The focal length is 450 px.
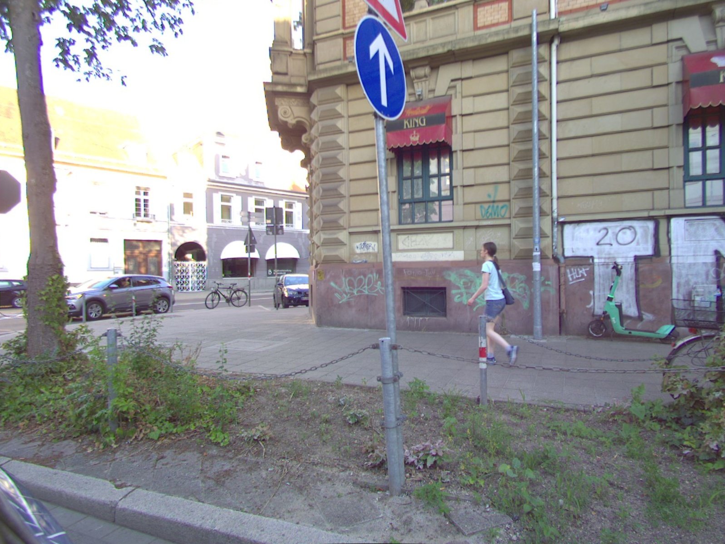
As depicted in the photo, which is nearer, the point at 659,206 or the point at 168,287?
the point at 659,206

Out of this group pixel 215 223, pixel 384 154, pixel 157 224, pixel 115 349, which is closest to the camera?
pixel 384 154

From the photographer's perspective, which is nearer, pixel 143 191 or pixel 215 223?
pixel 143 191

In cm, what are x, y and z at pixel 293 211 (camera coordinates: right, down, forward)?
(-613, -525, 4057)

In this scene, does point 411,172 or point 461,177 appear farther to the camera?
point 411,172

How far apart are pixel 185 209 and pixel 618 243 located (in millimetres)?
37908

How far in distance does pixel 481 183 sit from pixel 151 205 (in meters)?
29.8

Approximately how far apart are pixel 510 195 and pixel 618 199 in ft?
5.56

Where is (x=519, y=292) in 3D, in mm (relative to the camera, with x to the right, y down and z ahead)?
(1949, 243, 5545)

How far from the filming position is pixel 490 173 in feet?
26.4

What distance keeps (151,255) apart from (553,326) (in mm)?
31020

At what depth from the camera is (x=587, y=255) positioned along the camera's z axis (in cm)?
744

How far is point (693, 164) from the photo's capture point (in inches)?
272

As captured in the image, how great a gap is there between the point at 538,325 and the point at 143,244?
31.0 metres

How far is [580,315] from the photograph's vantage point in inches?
290

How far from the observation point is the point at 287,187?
133 feet

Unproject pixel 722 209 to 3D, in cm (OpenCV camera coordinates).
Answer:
(536, -90, 653)

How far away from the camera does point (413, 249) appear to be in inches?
342

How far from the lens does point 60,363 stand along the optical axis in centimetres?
557

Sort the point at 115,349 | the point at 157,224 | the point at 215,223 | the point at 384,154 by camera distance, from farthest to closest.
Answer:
the point at 215,223 > the point at 157,224 > the point at 115,349 > the point at 384,154

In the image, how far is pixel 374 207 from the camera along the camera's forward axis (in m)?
9.04

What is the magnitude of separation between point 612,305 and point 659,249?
118cm

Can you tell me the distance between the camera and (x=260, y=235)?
38.2m
